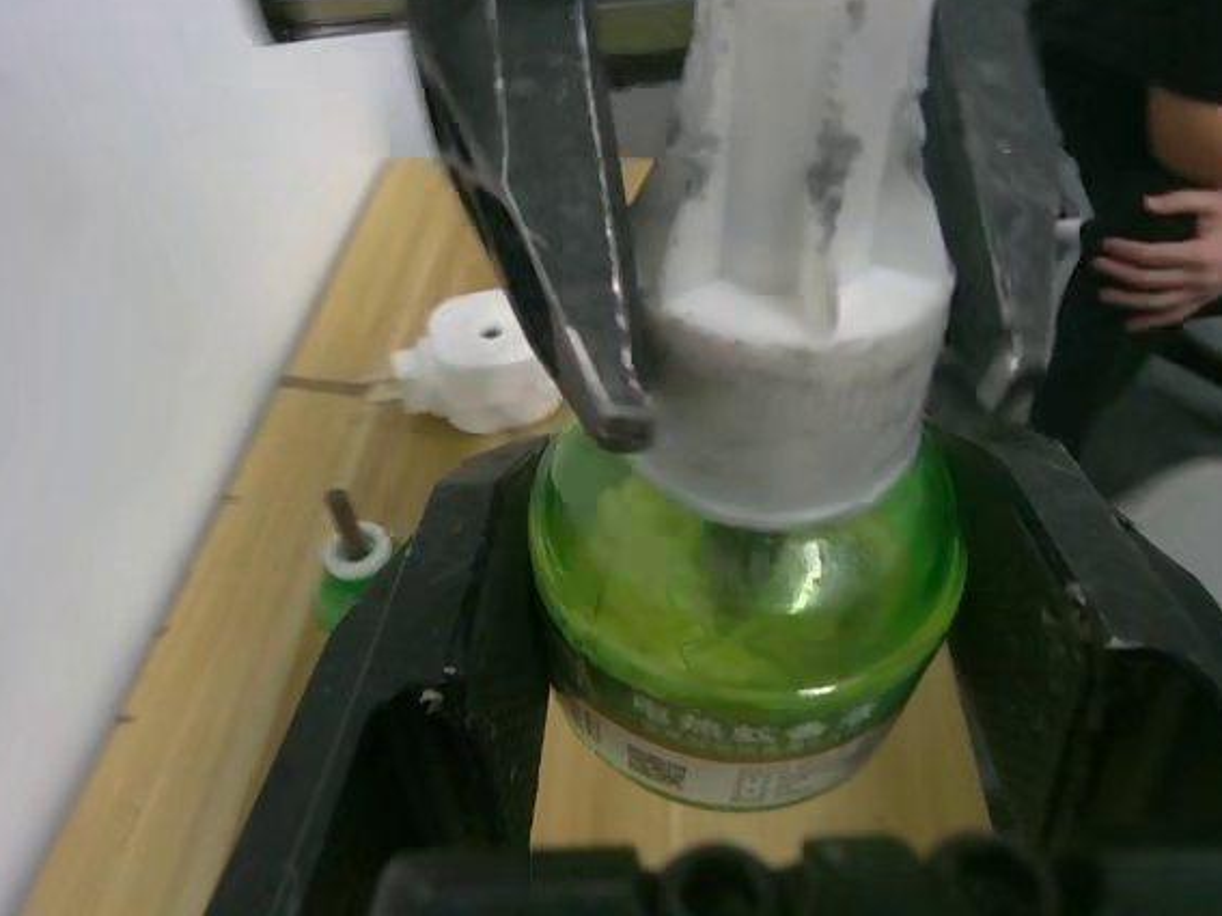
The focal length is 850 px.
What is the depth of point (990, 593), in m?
0.075
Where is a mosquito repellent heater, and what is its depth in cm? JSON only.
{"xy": [485, 358], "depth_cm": 34.2}
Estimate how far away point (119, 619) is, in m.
0.305
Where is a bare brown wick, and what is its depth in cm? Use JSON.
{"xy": [348, 552], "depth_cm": 26.1}
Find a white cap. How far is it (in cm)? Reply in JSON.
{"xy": [807, 205], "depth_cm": 5.5}
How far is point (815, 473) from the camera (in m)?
0.064
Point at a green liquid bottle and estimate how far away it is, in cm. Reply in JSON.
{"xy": [744, 636], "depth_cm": 6.8}
